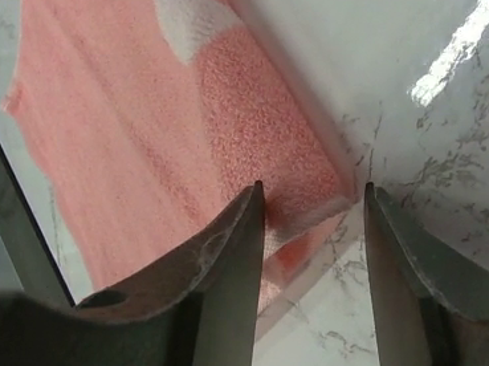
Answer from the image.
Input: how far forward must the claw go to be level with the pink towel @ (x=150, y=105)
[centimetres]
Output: 7.0
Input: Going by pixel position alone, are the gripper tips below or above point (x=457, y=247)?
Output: above
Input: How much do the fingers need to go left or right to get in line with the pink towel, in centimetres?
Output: left: 6.9
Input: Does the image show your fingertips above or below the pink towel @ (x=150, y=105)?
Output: below
